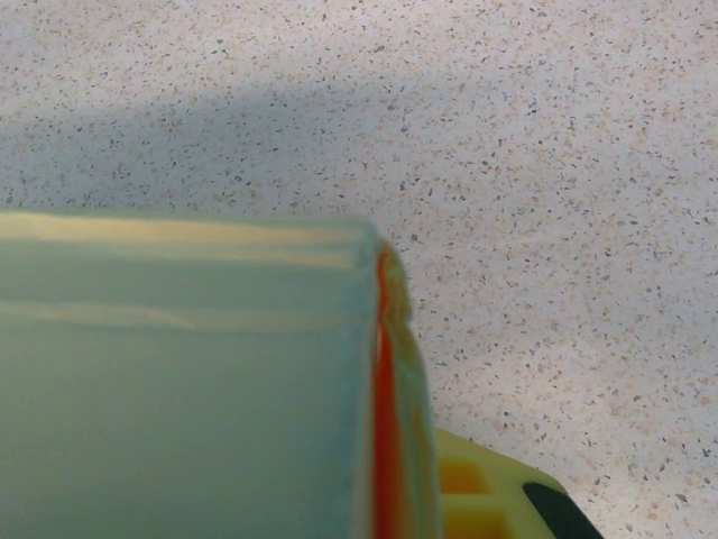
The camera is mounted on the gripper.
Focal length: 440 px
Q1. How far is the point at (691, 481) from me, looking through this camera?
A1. 19.3 cm.

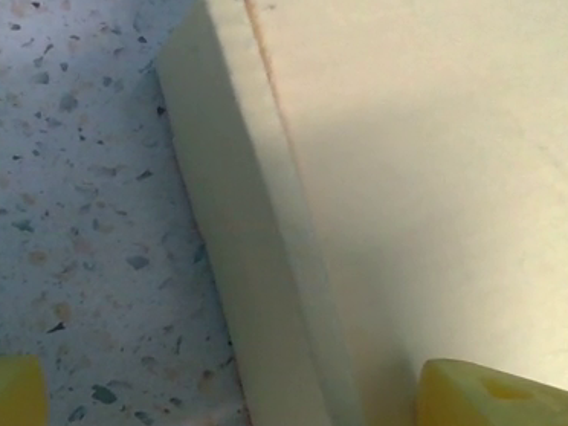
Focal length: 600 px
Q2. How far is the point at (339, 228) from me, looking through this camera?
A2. 9.9 cm.

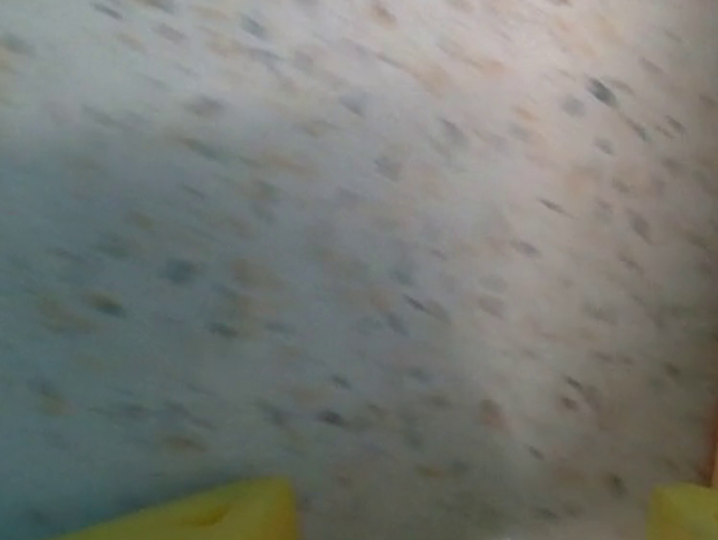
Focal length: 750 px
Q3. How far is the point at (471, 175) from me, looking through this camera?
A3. 10.6 cm.

